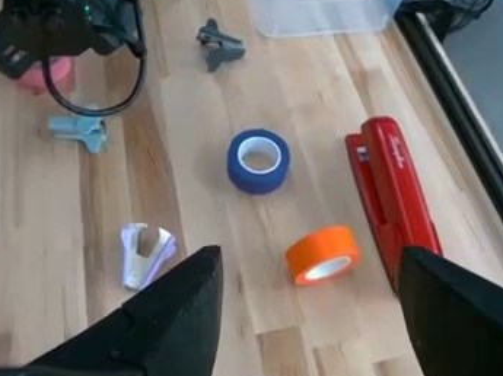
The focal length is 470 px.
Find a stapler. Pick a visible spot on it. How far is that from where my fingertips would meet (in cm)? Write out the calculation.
Where the fingertips would meet: at (316, 264), depth ≈ 10.9 cm
Stapler: at (378, 153), depth ≈ 44.9 cm
Ahead = object depth − fingertip depth = 44.9 − 10.9 = 34.0 cm
Right of the fingertips ≈ 9.2 cm
Down from the fingertips ≈ -4.8 cm
Straight-line distance = √(ahead² + right² + down²) = √(34.0² + 9.2² + (-4.8)²) = 35.5 cm
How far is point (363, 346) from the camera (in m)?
0.405
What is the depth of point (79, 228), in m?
0.426
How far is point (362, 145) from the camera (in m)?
0.499
